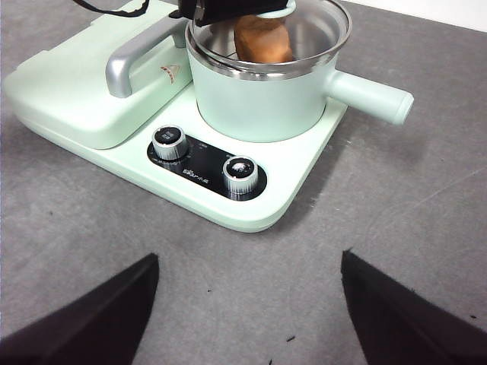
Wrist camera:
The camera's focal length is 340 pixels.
The gripper's remaining advance to be level with the golden-brown potato at (262,39) is 26.9 centimeters.
In the eye-in-hand camera, the up/down gap between the gripper's aim and the golden-brown potato at (262,39) is 8.0 centimeters up.
To line the gripper up with the golden-brown potato at (262,39), it needs to move 1.3 centimeters to the right.
